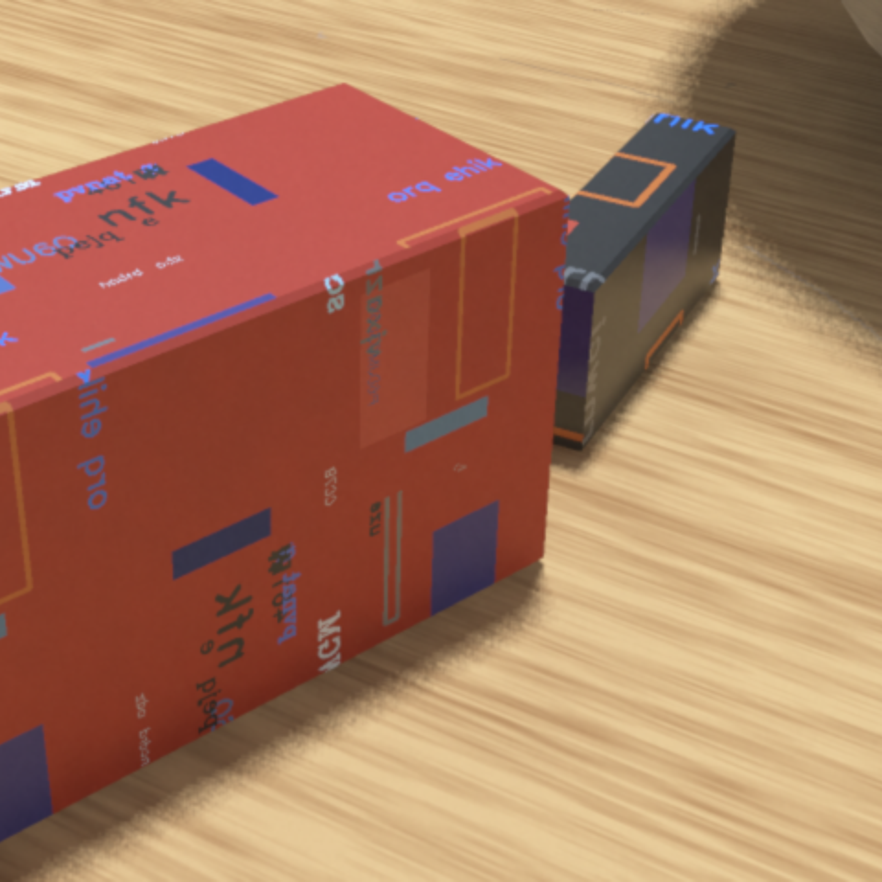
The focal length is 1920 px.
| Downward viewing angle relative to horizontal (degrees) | 33 |
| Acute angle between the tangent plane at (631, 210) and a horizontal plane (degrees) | 0 |
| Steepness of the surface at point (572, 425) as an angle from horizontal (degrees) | 90 |
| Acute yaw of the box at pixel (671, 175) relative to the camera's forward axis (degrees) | 25 |
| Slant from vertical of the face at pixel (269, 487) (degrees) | 0 |
